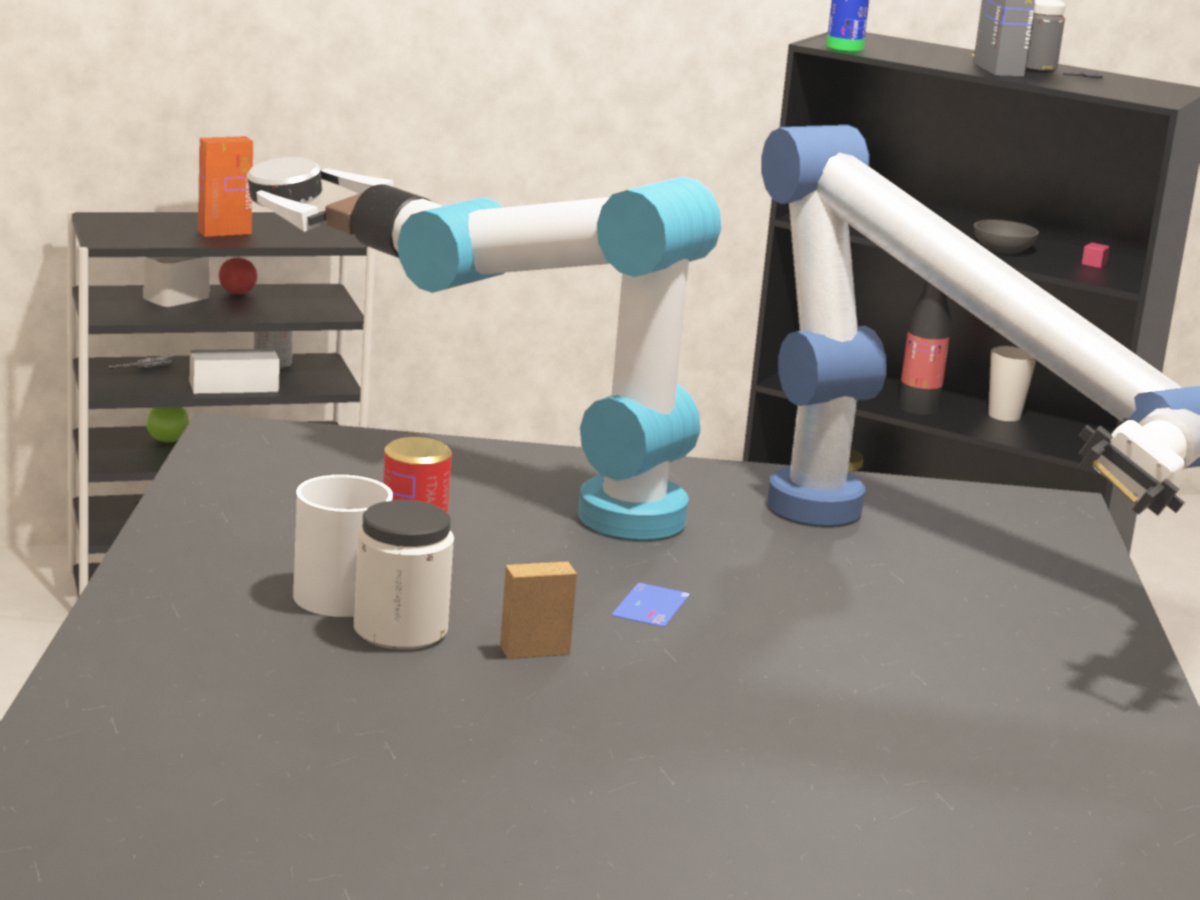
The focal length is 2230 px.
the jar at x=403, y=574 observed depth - 2.02 metres
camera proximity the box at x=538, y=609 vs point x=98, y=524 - The box at x=538, y=609
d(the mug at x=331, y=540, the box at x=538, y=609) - 0.21 metres
